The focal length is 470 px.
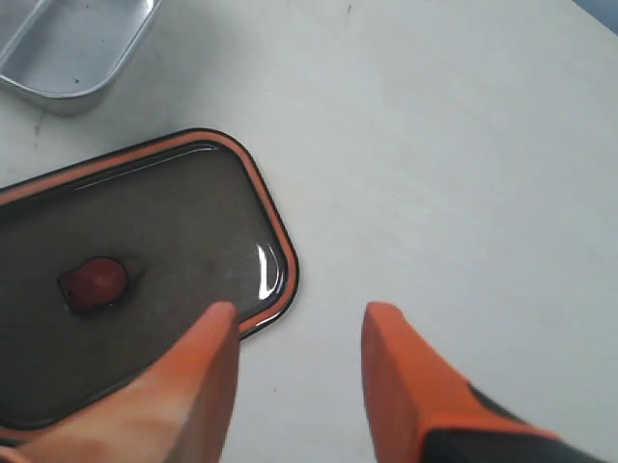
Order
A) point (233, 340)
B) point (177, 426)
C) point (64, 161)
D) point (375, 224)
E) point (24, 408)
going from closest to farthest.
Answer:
1. point (177, 426)
2. point (233, 340)
3. point (24, 408)
4. point (64, 161)
5. point (375, 224)

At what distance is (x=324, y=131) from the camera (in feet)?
1.303

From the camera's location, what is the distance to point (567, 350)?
0.463 meters

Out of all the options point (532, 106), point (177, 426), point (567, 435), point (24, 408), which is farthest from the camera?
point (532, 106)

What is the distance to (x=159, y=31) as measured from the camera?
1.181 ft

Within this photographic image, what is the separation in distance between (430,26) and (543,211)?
21.5 cm

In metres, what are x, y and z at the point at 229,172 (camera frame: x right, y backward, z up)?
(-0.059, -0.356, 0.030)

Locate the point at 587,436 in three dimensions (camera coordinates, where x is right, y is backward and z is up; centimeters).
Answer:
(26.5, -45.4, -21.3)

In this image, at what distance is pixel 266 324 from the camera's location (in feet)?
1.121

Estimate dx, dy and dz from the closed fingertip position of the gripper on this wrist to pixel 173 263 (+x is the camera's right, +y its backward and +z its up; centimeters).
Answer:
(-9.3, -21.1, -0.5)

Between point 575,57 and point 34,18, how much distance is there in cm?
53.5

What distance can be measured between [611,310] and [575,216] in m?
0.103

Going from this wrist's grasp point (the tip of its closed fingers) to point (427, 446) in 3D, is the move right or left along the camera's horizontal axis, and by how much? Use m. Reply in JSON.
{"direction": "right", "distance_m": 0.018}

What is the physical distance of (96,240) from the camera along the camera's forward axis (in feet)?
1.034

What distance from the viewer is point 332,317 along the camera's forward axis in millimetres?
372

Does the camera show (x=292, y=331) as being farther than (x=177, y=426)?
Yes

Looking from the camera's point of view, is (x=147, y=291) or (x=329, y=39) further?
(x=329, y=39)

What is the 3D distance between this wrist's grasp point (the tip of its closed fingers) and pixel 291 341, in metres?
0.245

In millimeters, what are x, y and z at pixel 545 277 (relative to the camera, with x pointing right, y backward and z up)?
(231, -468, -64)

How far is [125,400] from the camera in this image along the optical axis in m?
0.073

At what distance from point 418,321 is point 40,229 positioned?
0.291 m

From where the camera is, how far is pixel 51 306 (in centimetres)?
29.8

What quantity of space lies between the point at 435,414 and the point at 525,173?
460 millimetres

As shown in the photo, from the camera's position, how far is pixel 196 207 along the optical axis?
34.5 centimetres

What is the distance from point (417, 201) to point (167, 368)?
0.361 metres

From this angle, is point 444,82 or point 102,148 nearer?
point 102,148

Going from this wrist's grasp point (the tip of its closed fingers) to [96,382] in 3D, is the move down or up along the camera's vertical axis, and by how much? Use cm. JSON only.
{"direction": "down", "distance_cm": 7.5}
